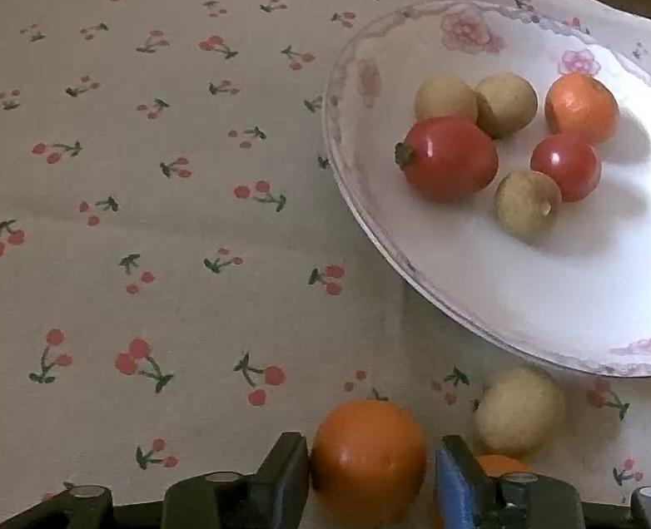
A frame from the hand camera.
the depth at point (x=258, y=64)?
26.8 cm
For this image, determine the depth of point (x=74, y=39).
25.9 cm
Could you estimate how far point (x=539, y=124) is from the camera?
26.4 cm
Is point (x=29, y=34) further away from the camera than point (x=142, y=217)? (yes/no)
Yes
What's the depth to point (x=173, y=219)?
21.7 cm
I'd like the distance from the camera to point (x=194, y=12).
28.2 cm
